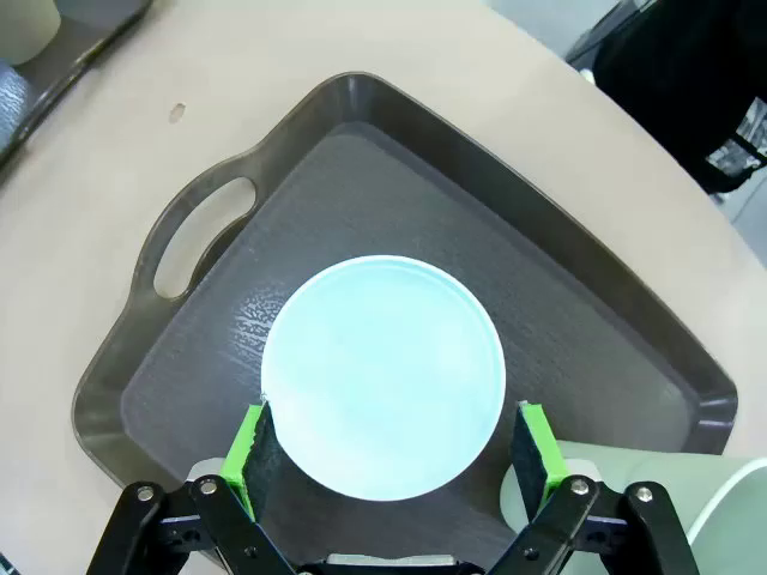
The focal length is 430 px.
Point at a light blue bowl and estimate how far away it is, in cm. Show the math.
Pixel: (385, 376)
Edges: (343, 261), (425, 493)
Size in pixels = sqrt((425 - 343)**2 + (493 - 261)**2) = 246 px
Real size ~ 11.4 cm
Depth = focal length * real size / size in pixels = 430 * 11.4 / 246 = 19.9 cm
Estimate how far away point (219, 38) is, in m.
0.273
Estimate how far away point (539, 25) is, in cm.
131.0
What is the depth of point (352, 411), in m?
0.190
